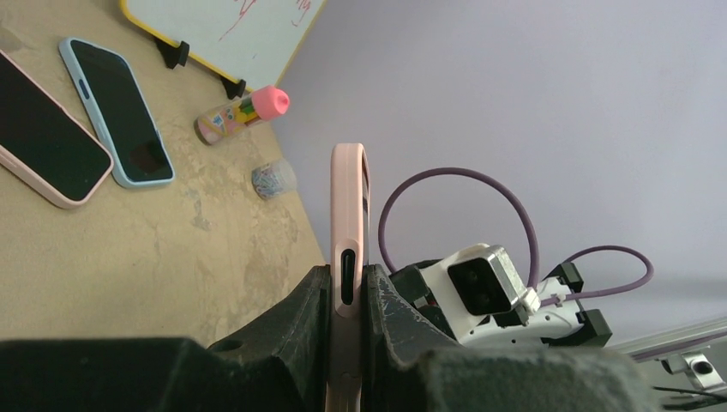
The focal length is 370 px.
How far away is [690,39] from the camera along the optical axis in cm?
65.9

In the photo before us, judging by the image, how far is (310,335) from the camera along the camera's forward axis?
0.277 ft

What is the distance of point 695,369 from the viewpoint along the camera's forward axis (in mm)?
713

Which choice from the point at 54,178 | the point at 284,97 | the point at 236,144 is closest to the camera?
the point at 54,178

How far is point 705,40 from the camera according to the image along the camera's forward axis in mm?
656

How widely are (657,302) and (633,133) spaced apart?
1.120 feet

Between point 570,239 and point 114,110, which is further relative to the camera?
point 570,239

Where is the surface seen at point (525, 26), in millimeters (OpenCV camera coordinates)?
(300, -352, 703)

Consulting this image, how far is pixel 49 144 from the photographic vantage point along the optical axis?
28.7 centimetres

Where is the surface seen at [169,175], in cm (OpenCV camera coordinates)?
(-22.2, -3.8, 40.7)

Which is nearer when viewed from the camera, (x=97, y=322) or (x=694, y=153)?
(x=97, y=322)

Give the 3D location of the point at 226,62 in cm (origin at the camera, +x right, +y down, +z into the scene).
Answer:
(-22.7, -23.5, 58.4)

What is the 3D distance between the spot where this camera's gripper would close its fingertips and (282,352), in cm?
8.3

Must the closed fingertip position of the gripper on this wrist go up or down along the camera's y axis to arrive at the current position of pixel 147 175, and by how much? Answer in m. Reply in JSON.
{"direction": "up", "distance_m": 0.060}

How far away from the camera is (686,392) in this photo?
26.67 inches

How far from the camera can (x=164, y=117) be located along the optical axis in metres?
0.452

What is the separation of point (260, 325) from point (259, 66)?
26.11 inches

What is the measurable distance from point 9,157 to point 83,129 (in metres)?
0.074

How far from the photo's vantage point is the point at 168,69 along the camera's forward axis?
49.6 centimetres

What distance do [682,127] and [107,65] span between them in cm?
90.8

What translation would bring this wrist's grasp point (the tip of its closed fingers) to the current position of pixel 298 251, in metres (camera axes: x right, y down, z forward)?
(-0.125, 0.053, 0.547)

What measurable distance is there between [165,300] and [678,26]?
91.8 centimetres

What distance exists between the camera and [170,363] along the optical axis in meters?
0.032

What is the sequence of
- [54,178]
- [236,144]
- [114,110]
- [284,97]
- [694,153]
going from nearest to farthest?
[54,178] → [114,110] → [284,97] → [236,144] → [694,153]

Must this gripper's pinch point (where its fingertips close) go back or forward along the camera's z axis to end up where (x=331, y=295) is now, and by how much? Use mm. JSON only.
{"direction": "back", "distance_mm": 29}

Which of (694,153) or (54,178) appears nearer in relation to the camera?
(54,178)

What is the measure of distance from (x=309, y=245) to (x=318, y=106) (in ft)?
0.978
